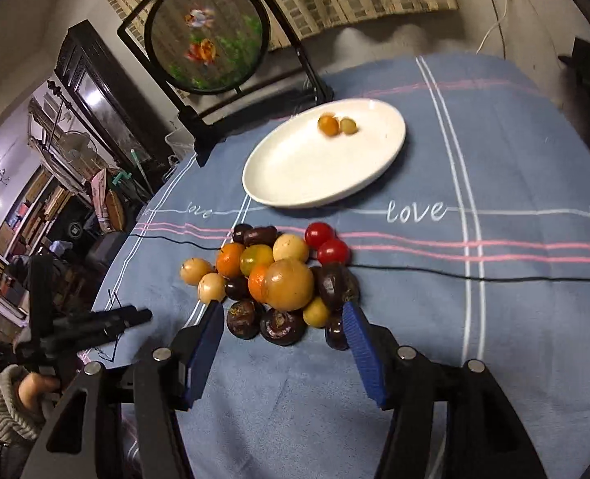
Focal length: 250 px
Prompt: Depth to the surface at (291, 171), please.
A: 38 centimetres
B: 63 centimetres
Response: A

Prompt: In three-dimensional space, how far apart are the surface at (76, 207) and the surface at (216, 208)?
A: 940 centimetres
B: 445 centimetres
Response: B

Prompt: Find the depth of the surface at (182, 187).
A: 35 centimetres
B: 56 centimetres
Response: B

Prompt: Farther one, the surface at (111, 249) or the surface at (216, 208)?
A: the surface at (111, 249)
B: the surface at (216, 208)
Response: A

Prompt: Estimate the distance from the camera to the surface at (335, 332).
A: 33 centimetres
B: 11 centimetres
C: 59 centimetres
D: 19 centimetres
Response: D

